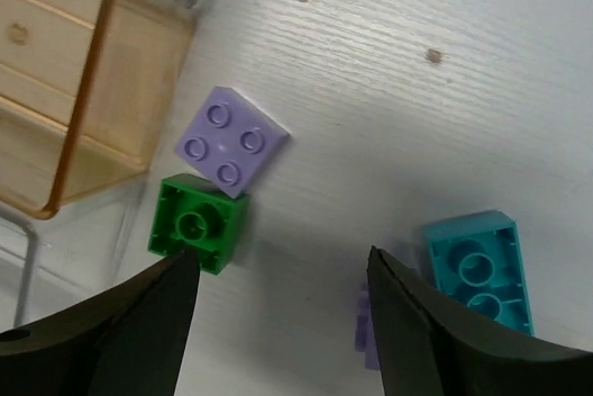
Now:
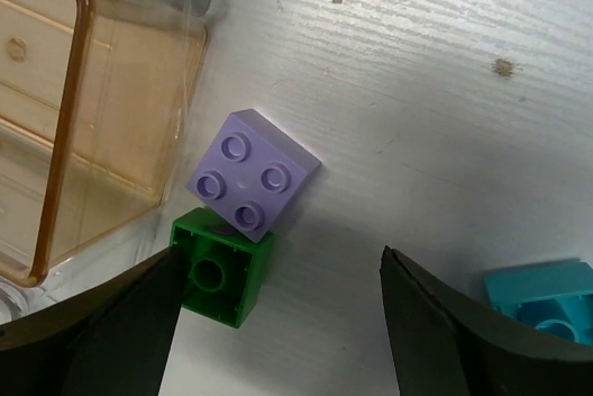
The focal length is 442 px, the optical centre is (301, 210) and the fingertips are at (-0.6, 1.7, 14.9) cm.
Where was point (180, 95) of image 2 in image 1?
[169, 74]
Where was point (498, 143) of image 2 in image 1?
[431, 116]
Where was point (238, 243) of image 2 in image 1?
[219, 198]
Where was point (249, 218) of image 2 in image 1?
[229, 176]
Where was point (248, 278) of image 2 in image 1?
[227, 228]
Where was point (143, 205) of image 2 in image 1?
[131, 171]
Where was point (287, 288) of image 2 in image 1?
[258, 241]
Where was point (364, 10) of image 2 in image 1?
[325, 8]
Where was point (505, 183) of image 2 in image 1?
[437, 149]
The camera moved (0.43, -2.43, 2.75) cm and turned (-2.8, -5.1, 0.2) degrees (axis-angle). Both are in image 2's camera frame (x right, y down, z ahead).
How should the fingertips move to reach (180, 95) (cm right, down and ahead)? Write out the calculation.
In image 1: (169, 74)
Lens distortion: small
Corrected for the turn = (169, 74) rotated by (2.8, 5.1, -0.2) degrees = (209, 54)
Shift in y = 54 - 95 = -41 px
Pixels from centre = 54 - 210 = -156 px
Depth = (focal length × move down - pixels from centre × move ahead) / shift = (442 × (-2.43) - (-156) × 2.75) / (-41) = (-1074.06 - (-429)) / (-41) = -645.06 / (-41) = 15.7 cm
Right of the camera = (x - centre x) × depth / focal length = (180 - 301) × 15.7 / 442 = -4.3 cm
Down from the camera = (y - centre y) × depth / focal length = (95 - 210) × 15.7 / 442 = -4.1 cm
From the fingertips = (right, down, depth) - fingertips = (-4.3, -4.1, 15.7) - (-0.6, 1.7, 14.9) = (-3.7, -5.8, 0.8) cm
Between the fingers? no
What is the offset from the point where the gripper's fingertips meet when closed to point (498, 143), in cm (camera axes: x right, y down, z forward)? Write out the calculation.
In image 1: (431, 116)
Lens distortion: small
Corrected for the turn = (431, 116) rotated by (2.8, 5.1, -0.2) degrees = (477, 89)
Shift in y = 89 - 143 = -54 px
Pixels from centre = 89 - 210 = -121 px
Depth = (focal length × move down - pixels from centre × move ahead) / shift = (442 × (-2.43) - (-121) × 2.75) / (-54) = (-1074.06 - (-332.75)) / (-54) = -741.31 / (-54) = 13.7 cm
Right of the camera = (x - centre x) × depth / focal length = (498 - 301) × 13.7 / 442 = 6.1 cm
Down from the camera = (y - centre y) × depth / focal length = (143 - 210) × 13.7 / 442 = -2.1 cm
From the fingertips = (right, down, depth) - fingertips = (6.1, -2.1, 13.7) - (-0.6, 1.7, 14.9) = (6.7, -3.8, -1.2) cm
Between the fingers? no
